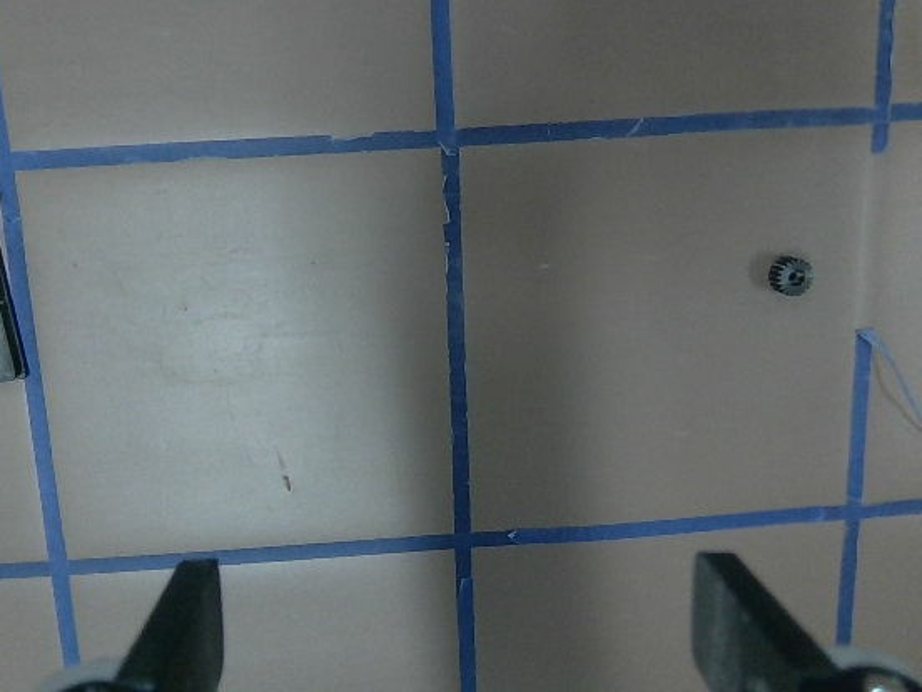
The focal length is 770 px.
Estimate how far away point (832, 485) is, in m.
0.474
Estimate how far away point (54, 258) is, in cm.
43.0
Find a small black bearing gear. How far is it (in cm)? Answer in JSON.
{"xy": [790, 274], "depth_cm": 44.5}
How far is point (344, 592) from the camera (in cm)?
47.5
